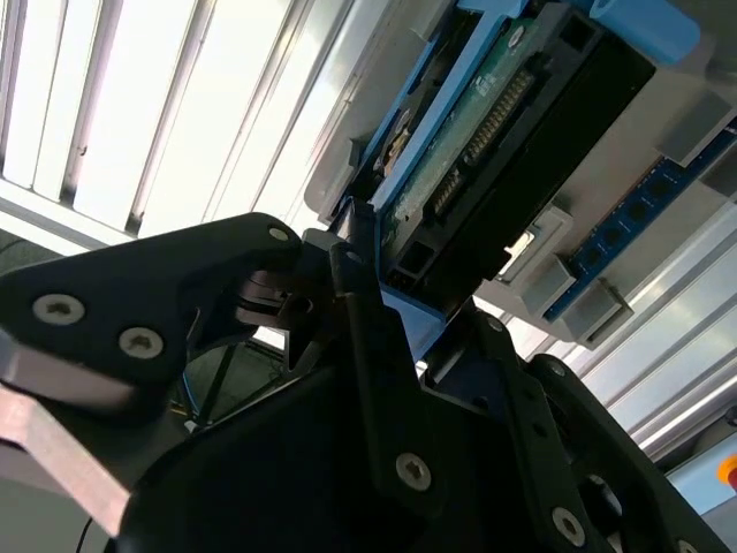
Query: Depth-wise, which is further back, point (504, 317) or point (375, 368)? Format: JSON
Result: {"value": "point (504, 317)"}
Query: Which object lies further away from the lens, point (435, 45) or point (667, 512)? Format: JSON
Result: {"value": "point (435, 45)"}
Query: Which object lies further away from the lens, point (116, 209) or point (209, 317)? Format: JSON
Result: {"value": "point (116, 209)"}
